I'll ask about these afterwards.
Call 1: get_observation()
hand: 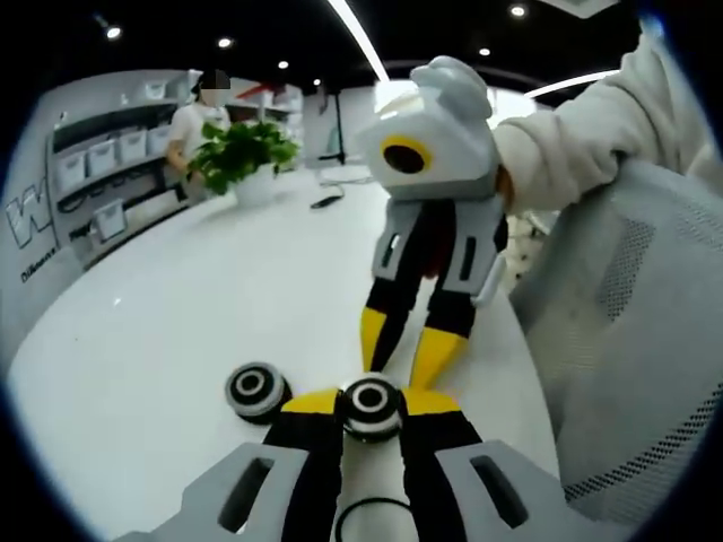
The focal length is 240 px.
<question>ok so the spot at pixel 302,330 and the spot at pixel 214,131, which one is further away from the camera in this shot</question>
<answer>The spot at pixel 214,131</answer>
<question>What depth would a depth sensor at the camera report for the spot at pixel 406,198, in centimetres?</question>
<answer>16 cm</answer>
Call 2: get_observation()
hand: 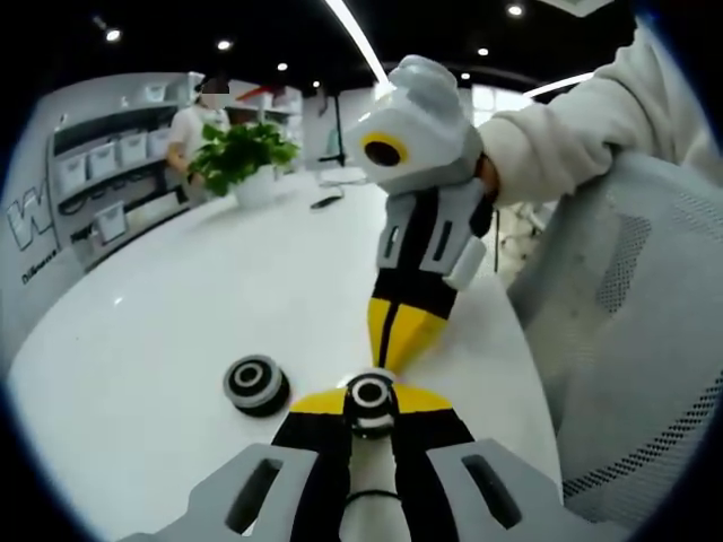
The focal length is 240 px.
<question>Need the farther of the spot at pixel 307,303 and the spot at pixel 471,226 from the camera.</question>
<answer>The spot at pixel 307,303</answer>
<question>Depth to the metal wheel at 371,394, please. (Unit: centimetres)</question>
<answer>13 cm</answer>
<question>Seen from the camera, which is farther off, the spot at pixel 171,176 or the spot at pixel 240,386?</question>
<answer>The spot at pixel 171,176</answer>
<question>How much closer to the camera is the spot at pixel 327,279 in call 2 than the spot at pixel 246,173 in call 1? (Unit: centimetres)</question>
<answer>32 cm</answer>
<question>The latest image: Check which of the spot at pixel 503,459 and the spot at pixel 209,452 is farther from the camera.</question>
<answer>The spot at pixel 209,452</answer>
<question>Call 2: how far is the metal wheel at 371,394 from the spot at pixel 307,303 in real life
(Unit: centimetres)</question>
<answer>13 cm</answer>
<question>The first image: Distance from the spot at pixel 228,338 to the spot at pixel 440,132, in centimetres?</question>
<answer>23 cm</answer>
